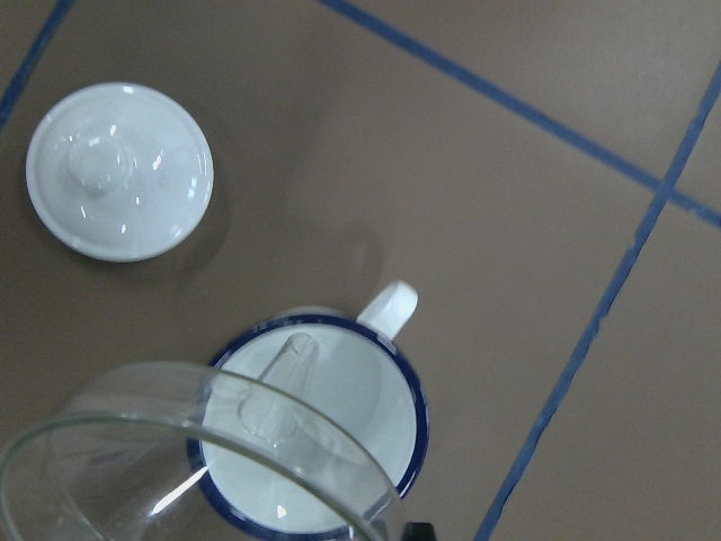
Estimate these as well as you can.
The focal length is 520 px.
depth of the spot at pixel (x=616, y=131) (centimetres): 34.8
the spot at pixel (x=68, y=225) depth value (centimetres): 31.7
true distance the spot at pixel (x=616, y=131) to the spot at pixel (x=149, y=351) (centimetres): 33.7
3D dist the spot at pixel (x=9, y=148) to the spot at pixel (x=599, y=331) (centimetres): 39.5
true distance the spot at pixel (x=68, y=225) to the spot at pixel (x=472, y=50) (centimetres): 27.7
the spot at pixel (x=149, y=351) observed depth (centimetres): 32.9
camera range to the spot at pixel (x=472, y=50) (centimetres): 34.0
